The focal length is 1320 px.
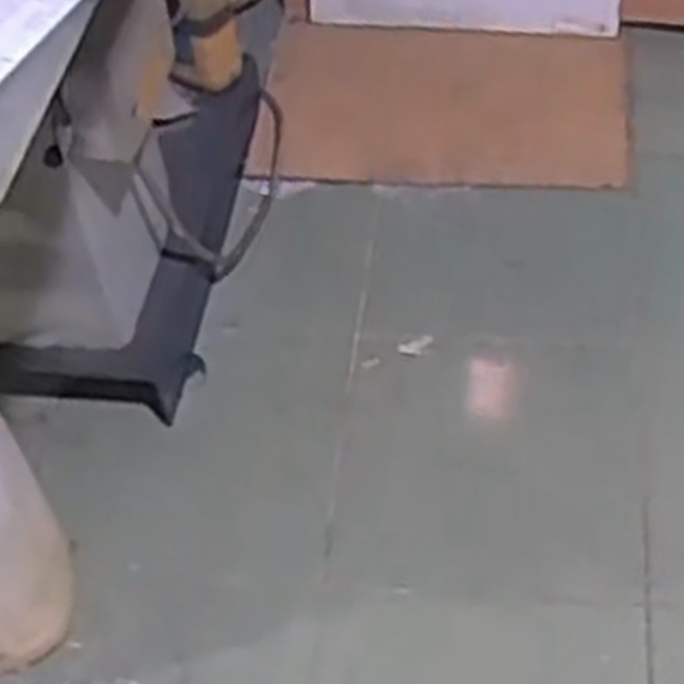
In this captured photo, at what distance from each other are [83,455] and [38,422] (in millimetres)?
88

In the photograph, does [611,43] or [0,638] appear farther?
[611,43]

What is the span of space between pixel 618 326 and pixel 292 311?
1.620 ft

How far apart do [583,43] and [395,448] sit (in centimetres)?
95.2

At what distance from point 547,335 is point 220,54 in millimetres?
739

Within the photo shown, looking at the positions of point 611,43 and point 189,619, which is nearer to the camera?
point 189,619

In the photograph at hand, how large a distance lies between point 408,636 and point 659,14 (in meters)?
1.293

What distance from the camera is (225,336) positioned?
197.5cm

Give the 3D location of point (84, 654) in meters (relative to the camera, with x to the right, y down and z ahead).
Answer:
(-0.307, 0.376, 1.645)

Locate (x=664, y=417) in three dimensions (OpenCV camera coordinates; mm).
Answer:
(457, 107, 1839)

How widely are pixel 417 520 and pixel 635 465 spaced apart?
0.311 meters

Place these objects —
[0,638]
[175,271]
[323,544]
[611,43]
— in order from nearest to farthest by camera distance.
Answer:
[0,638], [323,544], [175,271], [611,43]

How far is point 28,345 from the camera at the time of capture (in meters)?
1.831

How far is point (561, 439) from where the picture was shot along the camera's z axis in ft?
6.018

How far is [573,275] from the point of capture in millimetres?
2048

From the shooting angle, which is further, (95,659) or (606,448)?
(606,448)

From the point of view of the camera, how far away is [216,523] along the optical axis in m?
1.772

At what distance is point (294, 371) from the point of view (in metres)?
1.930

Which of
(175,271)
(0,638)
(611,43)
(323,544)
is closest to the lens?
(0,638)

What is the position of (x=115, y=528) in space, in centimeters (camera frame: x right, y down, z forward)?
(-29.2, 24.3, 176.9)

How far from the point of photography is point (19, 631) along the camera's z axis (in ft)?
5.103

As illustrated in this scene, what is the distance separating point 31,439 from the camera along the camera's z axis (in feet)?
6.148

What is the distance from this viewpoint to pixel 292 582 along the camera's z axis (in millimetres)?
1715
